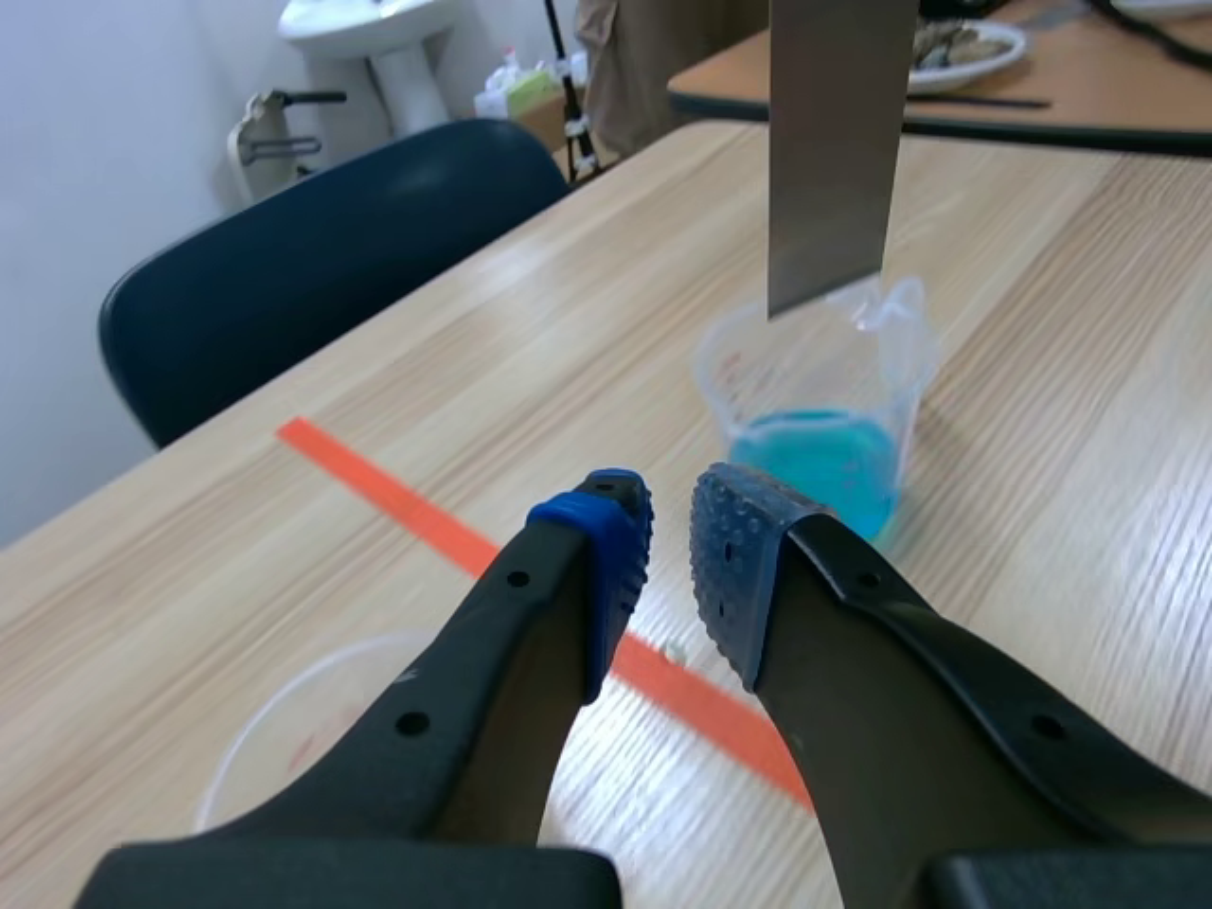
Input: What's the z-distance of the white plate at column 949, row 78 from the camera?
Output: Approx. 26.2 inches
